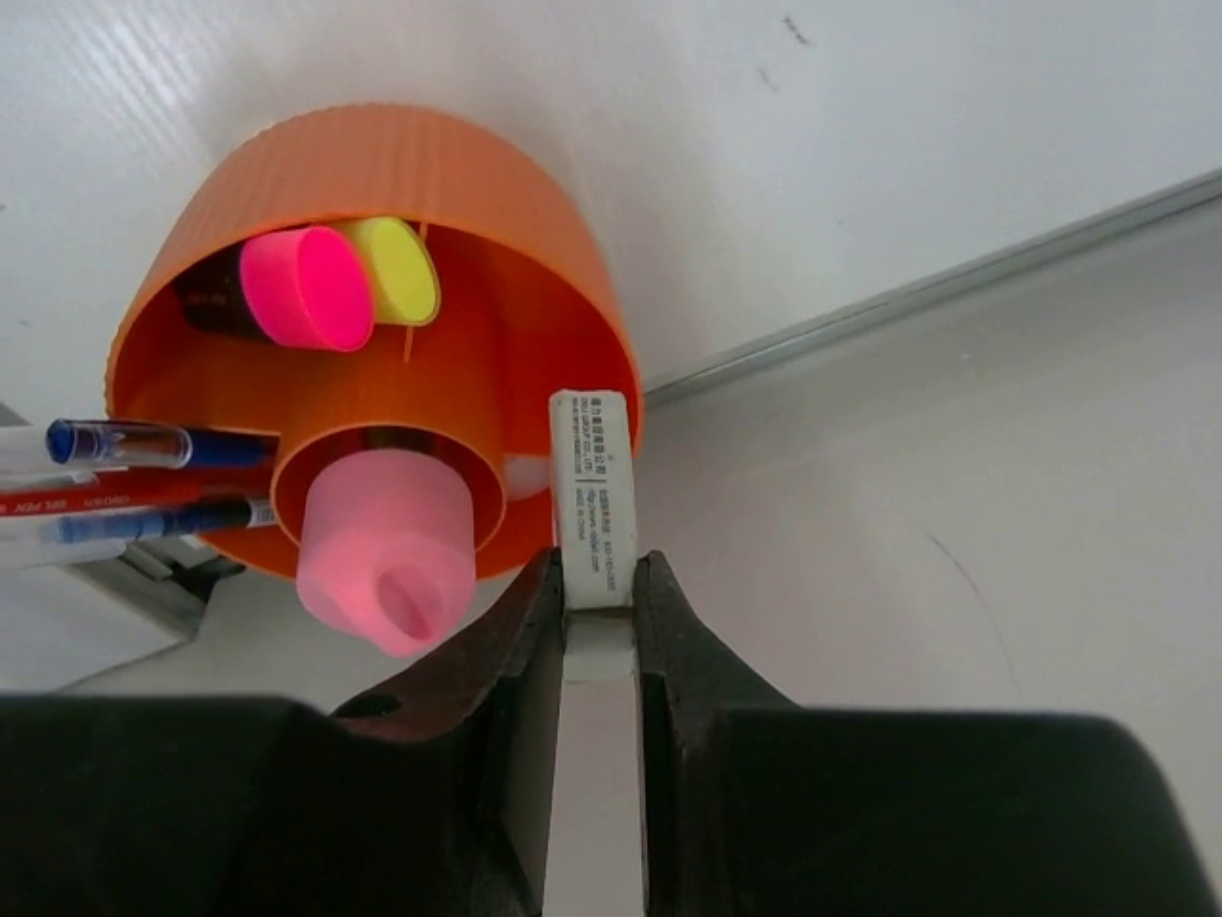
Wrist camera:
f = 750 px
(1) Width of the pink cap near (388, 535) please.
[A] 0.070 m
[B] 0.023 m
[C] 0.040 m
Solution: C
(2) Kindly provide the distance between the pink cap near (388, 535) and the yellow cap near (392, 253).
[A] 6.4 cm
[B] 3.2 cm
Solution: A
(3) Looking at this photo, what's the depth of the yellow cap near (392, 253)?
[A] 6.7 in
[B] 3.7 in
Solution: A
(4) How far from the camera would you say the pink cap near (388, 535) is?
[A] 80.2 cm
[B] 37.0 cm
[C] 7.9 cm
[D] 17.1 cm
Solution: D
